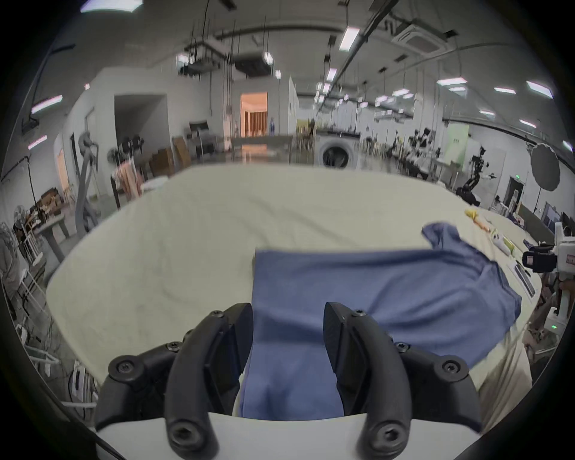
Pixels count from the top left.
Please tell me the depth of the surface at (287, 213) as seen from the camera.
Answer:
about 0.46 m
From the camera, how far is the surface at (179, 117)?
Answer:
about 3.96 m
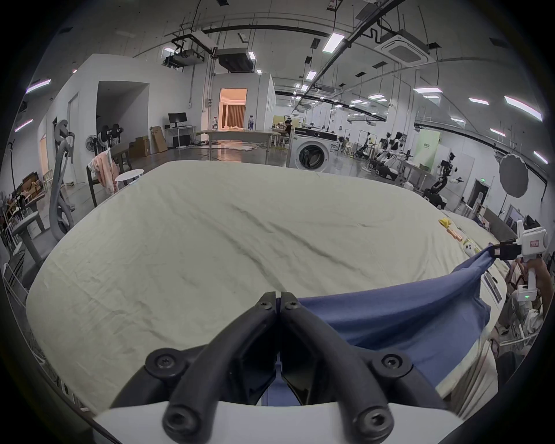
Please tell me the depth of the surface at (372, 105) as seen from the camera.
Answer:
about 5.94 m
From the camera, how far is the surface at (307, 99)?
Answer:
about 6.04 m
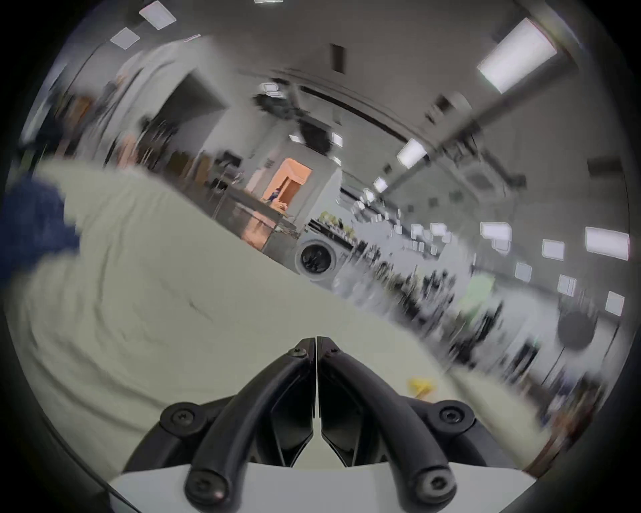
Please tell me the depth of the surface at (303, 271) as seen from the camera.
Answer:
about 2.20 m
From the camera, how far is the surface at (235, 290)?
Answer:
about 0.52 m
